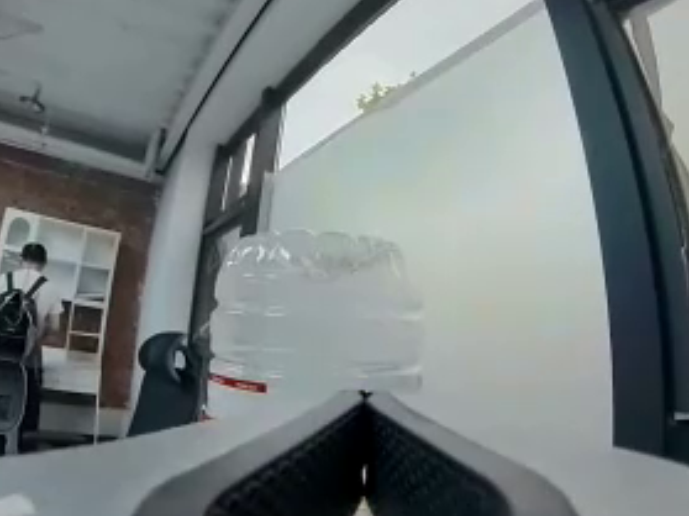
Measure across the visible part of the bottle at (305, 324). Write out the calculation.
True size ~ 21.7 cm
Edges: (211, 324), (421, 324)
Apparent size = 421 - 211 = 210 px
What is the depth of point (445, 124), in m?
1.024
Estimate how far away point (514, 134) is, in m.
0.837
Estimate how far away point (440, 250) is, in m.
0.947
